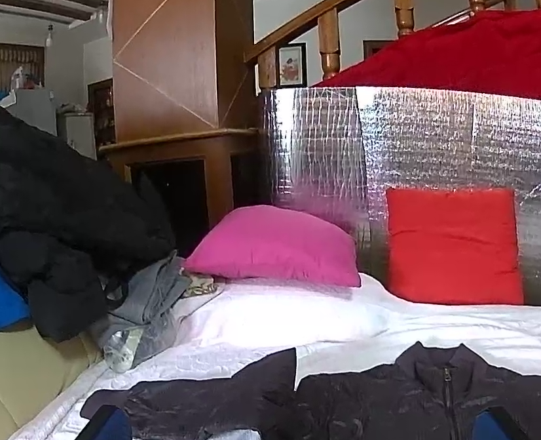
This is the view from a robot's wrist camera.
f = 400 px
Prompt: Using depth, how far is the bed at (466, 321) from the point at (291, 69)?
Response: Somewhere around 4.10 meters.

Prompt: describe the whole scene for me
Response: A dark zip-up jacket is spread out on a white-covered bed, with a pink pillow and a red cushion behind it. A shiny silver quilted sheet stands behind the cushions, with red fabric and a wooden stair railing above it. On the left there's a pile of dark and grey clothes, and a wooden fireplace-like structure is further back.

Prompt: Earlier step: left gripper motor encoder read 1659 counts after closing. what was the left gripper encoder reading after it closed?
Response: 1659 counts

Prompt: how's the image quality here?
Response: Usable but a bit soft, indoor light

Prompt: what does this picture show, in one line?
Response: A dark jacket laid out on a bed with bright cushions behind it and a heap of clothes off to the left.

